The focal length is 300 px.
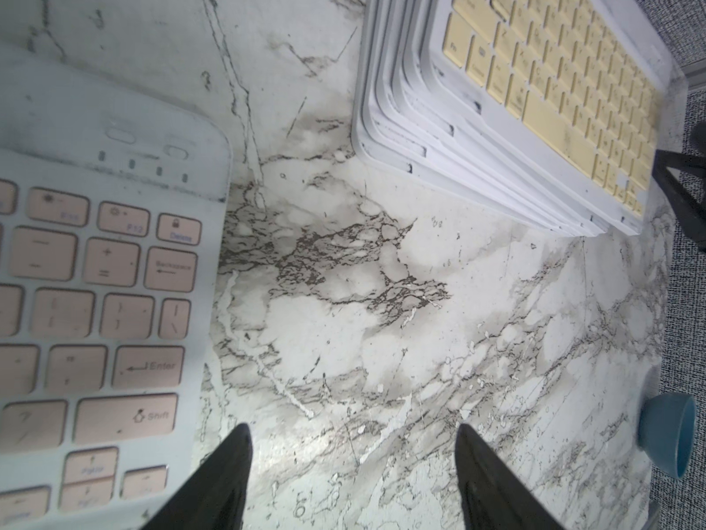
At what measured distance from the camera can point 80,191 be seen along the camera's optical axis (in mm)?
93

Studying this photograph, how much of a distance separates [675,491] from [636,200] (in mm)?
595

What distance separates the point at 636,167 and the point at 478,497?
0.29m

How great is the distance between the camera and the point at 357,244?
0.510ft

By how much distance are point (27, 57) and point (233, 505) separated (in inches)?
5.27

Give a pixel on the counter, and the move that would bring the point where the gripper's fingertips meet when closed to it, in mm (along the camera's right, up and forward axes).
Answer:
(351, 298), offset (2, 35, 61)

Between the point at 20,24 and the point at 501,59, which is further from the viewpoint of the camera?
the point at 501,59

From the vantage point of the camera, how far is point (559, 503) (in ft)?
1.04

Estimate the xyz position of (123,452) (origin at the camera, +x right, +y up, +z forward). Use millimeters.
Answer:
(-83, -63, 103)

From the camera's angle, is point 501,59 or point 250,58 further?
point 501,59

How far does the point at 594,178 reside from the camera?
21.3cm

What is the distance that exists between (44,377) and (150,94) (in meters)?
0.09

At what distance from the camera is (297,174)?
135 mm

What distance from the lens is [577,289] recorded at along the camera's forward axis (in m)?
0.31

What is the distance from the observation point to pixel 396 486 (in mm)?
183

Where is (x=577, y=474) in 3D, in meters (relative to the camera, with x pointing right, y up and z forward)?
(0.256, -0.225, 0.342)

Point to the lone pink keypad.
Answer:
(52,298)

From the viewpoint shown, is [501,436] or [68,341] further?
[501,436]

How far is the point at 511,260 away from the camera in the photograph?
0.24 metres
